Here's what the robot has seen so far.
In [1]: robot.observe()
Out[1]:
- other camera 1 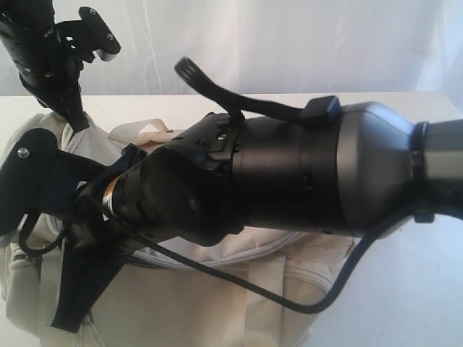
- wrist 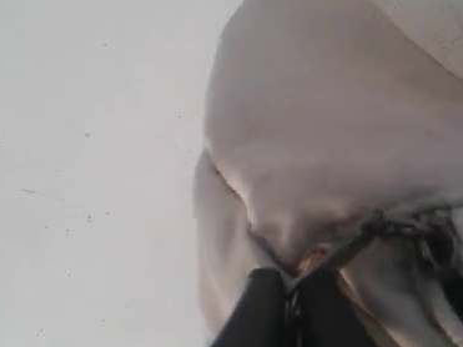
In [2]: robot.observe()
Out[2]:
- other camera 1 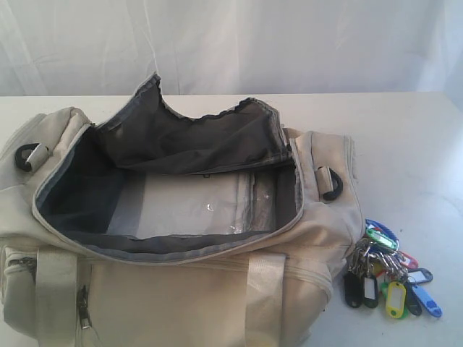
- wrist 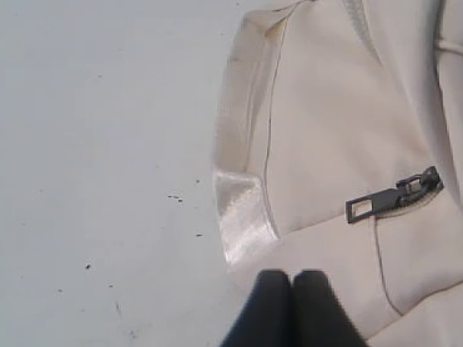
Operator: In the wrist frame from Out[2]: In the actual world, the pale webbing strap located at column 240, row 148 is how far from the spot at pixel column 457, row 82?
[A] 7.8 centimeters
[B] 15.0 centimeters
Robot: B
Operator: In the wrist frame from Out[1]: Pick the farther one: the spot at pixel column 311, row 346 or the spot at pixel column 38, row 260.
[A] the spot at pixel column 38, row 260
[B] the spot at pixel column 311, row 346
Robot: A
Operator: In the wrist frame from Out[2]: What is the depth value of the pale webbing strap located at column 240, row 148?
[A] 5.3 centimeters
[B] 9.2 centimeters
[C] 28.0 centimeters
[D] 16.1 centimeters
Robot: C
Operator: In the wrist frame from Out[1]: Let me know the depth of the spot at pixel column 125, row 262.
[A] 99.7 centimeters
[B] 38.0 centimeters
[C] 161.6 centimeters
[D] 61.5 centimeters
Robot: B
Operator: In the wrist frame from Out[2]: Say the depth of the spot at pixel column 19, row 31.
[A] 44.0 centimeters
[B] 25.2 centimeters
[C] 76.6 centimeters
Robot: A
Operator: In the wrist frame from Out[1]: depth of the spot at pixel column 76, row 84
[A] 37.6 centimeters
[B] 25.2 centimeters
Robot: A
